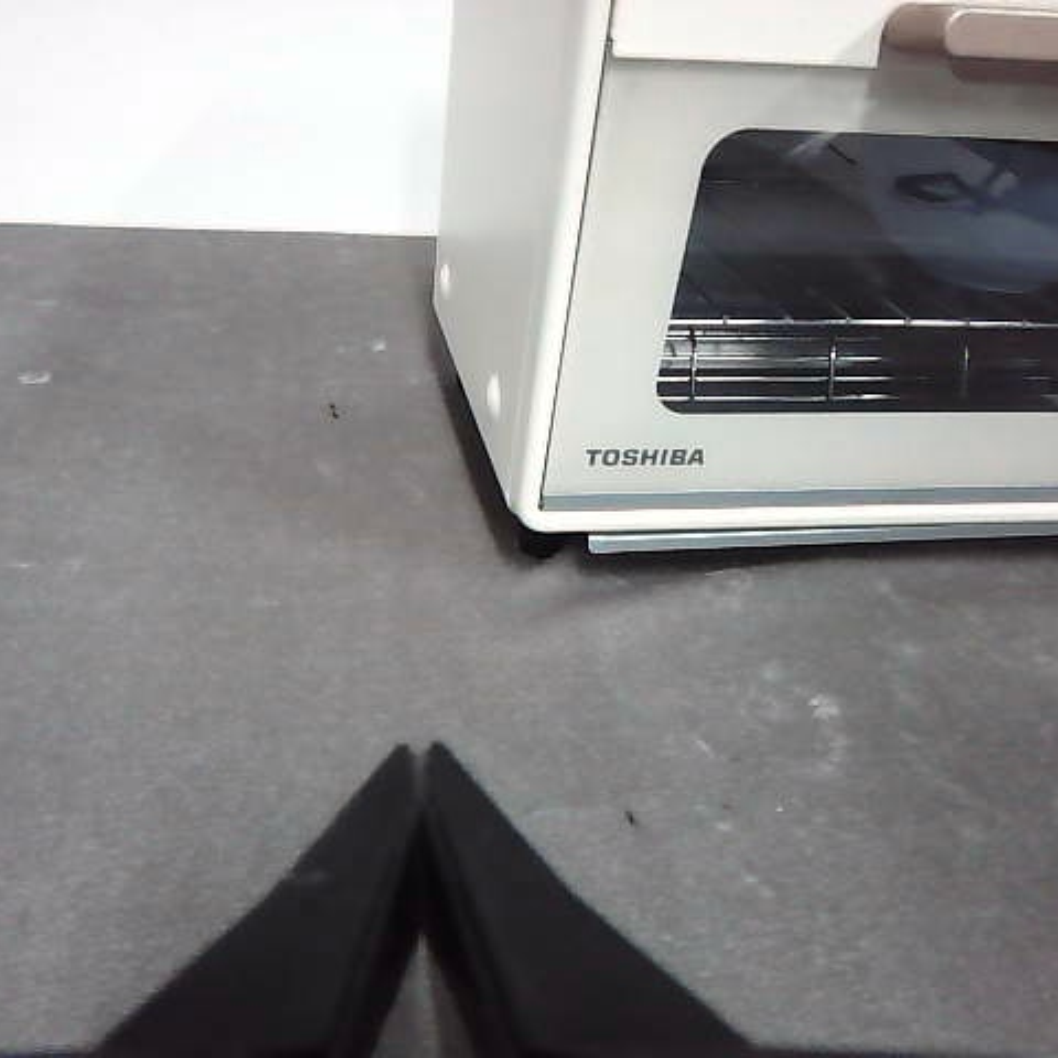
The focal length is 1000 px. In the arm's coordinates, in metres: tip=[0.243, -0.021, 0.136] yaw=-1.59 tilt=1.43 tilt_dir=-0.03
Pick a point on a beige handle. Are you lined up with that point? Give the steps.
Beige handle: pixel (995, 38)
Spot straight below the gripper: below the image
Offset right in the image ~ 0.136 m
Offset up in the image ~ 0.176 m
Image right, in the arm's axes = (cos(yaw), sin(yaw)) = (cos(-1.59), sin(-1.59)) = (-0.019, -1.000)
Image up, in the arm's axes = (-sin(yaw), cos(yaw)) = (1.000, -0.019)
Move = offset right * image right + offset up * image up = 0.136 * (-0.019, -1.000) + 0.176 * (1.000, -0.019) = (0.173, -0.139) m
New position = tip + move = (0.243, -0.021) + (0.173, -0.139) = (0.416, -0.160) m
Length of the move = sqrt(0.173**2 + (-0.139)**2) = 0.222 m
Lined up (within 0.02 m)? 0.222 >= 0.02, so no
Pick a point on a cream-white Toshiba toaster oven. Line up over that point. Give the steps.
Cream-white Toshiba toaster oven: pixel (682, 375)
Spot straight below the gripper: below the image
Offset right in the image ~ 0.083 m
Offset up in the image ~ 0.211 m
Image right, in the arm's axes = (cos(yaw), sin(yaw)) = (cos(-1.59), sin(-1.59)) = (-0.019, -1.000)
Image up, in the arm's axes = (-sin(yaw), cos(yaw)) = (1.000, -0.019)
Move = offset right * image right + offset up * image up = 0.083 * (-0.019, -1.000) + 0.211 * (1.000, -0.019) = (0.209, -0.087) m
New position = tip + move = (0.243, -0.021) + (0.209, -0.087) = (0.452, -0.108) m
Length of the move = sqrt(0.209**2 + (-0.087)**2) = 0.226 m
Already lined up (within 0.02 m)? 0.226 >= 0.02, so no
